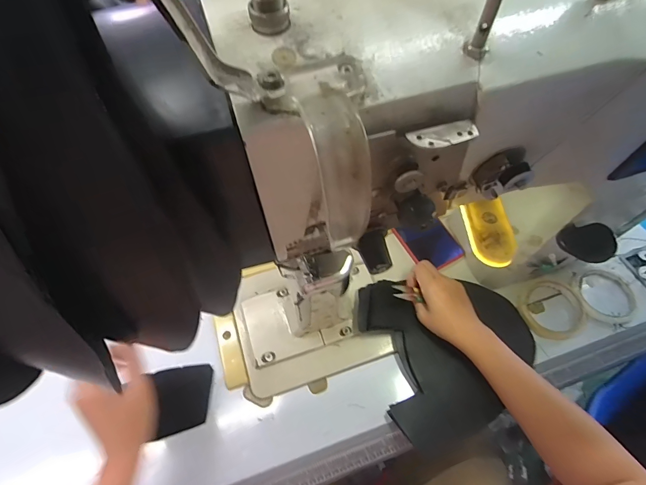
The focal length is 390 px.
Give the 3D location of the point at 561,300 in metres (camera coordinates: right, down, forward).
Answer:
(0.363, 0.088, 0.566)

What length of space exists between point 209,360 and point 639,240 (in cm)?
71.2

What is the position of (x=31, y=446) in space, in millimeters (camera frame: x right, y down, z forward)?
(-423, 297, 585)

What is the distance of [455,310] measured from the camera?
19.18 inches

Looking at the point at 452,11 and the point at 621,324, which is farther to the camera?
the point at 621,324

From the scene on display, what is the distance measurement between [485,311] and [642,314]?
0.225m

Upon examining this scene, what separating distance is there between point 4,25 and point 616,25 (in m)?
0.264

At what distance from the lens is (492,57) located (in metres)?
0.190

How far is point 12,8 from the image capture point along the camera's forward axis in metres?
0.097

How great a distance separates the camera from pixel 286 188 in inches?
7.72

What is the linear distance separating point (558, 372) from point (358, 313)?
0.959 ft

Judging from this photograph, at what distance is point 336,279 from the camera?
419 millimetres

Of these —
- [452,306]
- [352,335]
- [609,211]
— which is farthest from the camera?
[609,211]

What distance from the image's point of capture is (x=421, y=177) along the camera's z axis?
0.203m

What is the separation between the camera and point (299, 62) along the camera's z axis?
0.185 m

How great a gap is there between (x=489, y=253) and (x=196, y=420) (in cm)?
41.8

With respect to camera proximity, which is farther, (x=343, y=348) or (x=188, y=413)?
(x=343, y=348)

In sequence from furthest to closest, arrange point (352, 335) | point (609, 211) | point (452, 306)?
point (609, 211) → point (352, 335) → point (452, 306)

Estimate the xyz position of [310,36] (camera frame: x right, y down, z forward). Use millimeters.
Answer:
(-6, -101, 191)

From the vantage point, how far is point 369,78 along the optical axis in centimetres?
18.3

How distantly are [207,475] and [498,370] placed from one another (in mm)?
432

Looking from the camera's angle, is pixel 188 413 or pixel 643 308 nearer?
pixel 188 413

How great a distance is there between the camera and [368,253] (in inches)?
10.58
